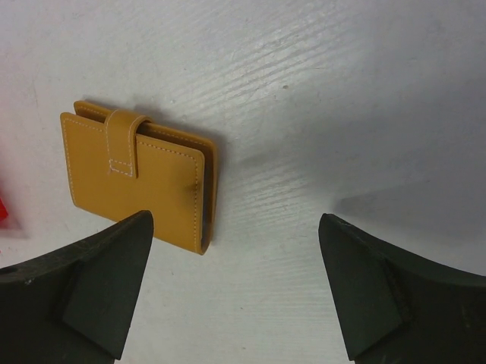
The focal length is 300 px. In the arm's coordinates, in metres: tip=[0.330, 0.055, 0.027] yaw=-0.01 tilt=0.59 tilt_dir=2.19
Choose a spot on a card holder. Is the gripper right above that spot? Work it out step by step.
Card holder: pixel (132, 164)
Where the gripper would land: (254, 195)
Offset right in the picture ≈ -0.068 m
Offset up in the picture ≈ 0.016 m
Picture right, in the arm's axes = (cos(yaw), sin(yaw)) = (cos(-0.01), sin(-0.01)) = (1.000, -0.010)
Picture up, in the arm's axes = (-sin(yaw), cos(yaw)) = (0.010, 1.000)
Move = offset right × picture right + offset up × picture up = -0.068 × (1.000, -0.010) + 0.016 × (0.010, 1.000) = (-0.068, 0.017) m
Target = tip + move = (0.330, 0.055) + (-0.068, 0.017) = (0.262, 0.072) m
Length of the move = √((-0.068)² + 0.017²) = 0.070 m
Lined up (within 0.02 m)? 0.070 ≥ 0.02, so no
